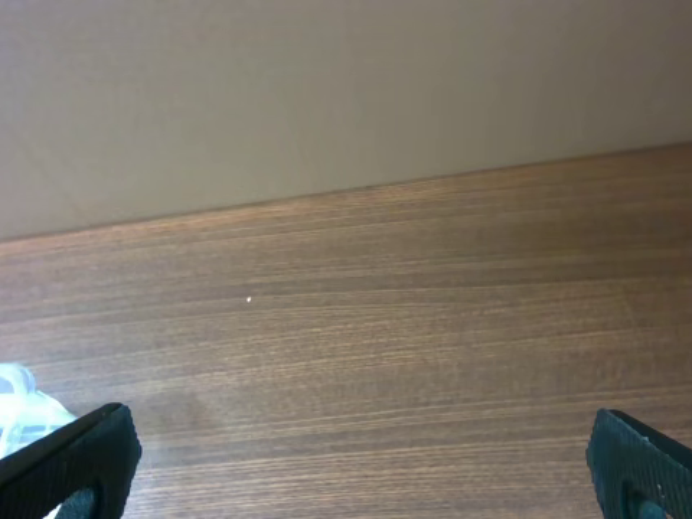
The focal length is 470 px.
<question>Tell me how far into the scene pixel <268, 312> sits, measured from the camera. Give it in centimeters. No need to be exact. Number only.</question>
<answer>39</answer>
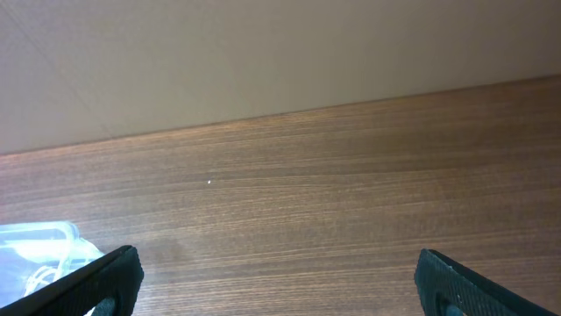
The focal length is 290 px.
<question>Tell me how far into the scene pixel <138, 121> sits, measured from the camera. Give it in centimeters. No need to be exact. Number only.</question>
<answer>44</answer>
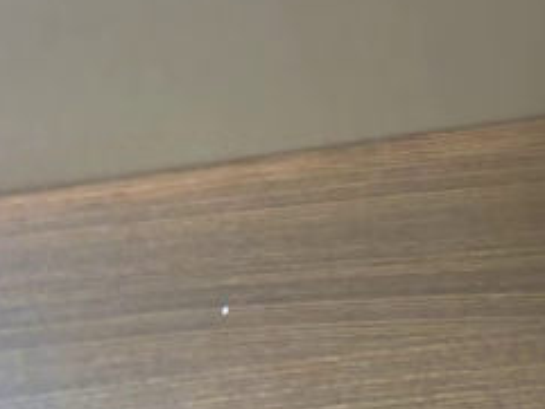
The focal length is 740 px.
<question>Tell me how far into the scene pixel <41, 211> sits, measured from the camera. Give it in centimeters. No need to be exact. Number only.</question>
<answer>48</answer>
